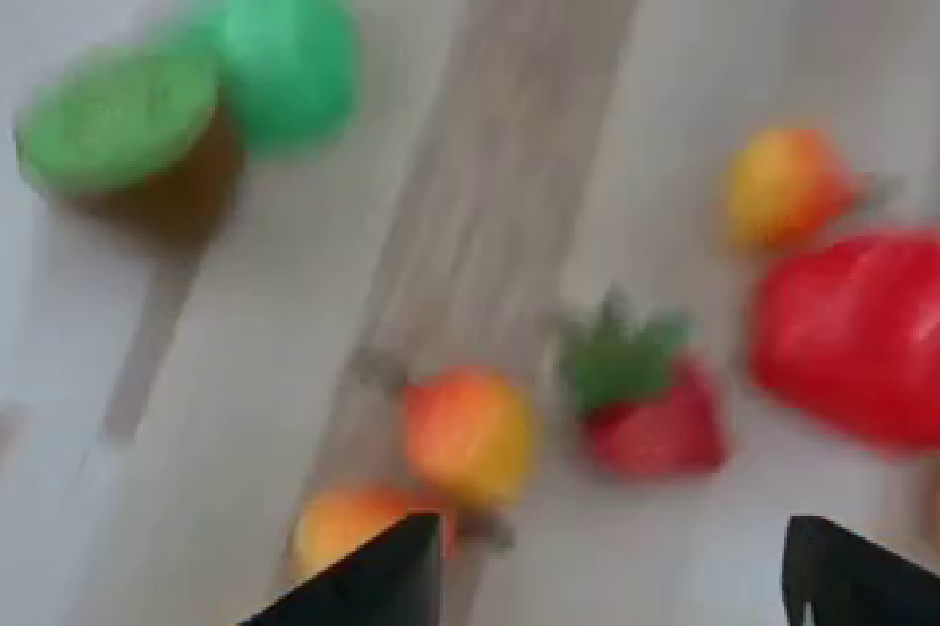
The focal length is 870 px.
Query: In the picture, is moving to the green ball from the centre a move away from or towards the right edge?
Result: Away from
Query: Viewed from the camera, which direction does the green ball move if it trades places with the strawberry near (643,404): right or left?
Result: Right
